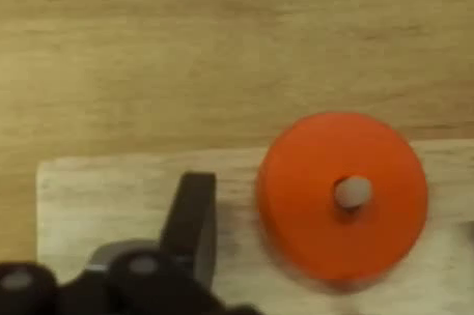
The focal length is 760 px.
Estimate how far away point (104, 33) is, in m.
0.21
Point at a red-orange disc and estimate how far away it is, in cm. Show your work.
Position in the image: (314, 225)
Edge pixels: (302, 277), (380, 121)
Apparent span = √((380 - 302)² + (277 - 121)²) = 174 px
Physical span ≈ 4.3 cm
Distance from the camera = focal length × physical span / apparent span = 760 × 4.3 / 174 = 18.8 cm
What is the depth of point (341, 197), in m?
0.18
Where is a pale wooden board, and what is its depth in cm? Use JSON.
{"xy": [107, 203], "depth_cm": 19.9}
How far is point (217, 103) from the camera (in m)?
0.21
